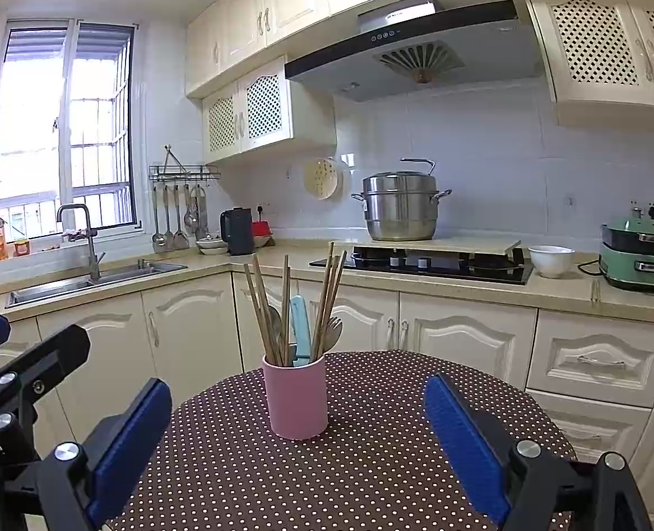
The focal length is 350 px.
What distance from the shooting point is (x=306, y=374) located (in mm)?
407

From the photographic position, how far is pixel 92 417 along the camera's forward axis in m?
0.982

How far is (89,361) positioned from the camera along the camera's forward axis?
3.245 ft

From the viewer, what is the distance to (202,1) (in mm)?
1532

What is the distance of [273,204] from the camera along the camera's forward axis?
6.839ft

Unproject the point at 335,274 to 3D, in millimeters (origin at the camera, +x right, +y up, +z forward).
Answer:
(12, -11, 451)

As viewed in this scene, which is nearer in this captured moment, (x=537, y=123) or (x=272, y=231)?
(x=537, y=123)

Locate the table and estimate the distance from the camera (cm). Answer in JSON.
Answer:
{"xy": [324, 499], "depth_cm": 30.3}

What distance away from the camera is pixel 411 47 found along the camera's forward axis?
1019 millimetres

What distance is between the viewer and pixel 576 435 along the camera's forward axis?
67.4cm

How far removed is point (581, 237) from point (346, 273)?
93.4cm

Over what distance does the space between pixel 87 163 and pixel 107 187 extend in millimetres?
192

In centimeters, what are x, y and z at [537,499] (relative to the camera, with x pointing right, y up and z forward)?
(4.8, -5.0, 5.2)

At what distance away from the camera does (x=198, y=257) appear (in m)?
1.760

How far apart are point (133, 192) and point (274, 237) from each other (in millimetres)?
898

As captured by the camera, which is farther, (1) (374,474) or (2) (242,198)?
(2) (242,198)

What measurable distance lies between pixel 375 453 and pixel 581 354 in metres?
0.647

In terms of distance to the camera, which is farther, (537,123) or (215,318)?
(215,318)

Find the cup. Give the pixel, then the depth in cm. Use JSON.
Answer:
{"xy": [295, 396], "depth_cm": 40.6}
